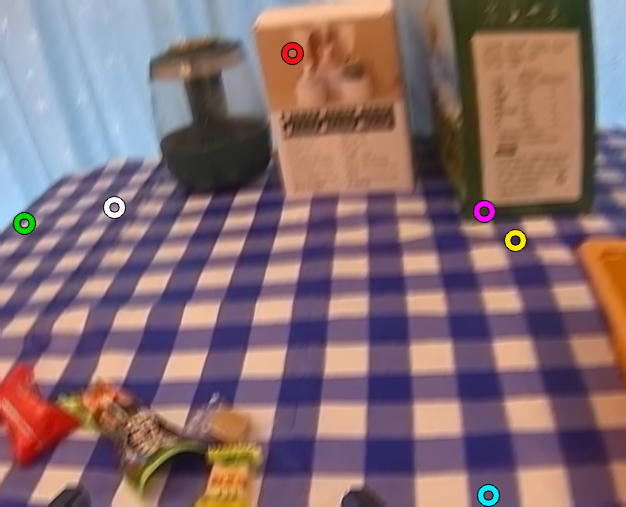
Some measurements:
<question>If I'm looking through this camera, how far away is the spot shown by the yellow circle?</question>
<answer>48.7 cm</answer>
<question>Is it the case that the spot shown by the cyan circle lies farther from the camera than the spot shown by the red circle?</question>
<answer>no</answer>
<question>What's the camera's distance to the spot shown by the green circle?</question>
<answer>69.2 cm</answer>
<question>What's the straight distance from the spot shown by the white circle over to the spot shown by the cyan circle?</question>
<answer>54.4 cm</answer>
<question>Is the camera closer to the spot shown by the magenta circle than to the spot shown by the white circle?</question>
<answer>yes</answer>
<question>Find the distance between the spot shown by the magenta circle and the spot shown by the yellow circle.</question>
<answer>4.7 cm</answer>
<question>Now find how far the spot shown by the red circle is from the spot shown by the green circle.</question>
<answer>39.8 cm</answer>
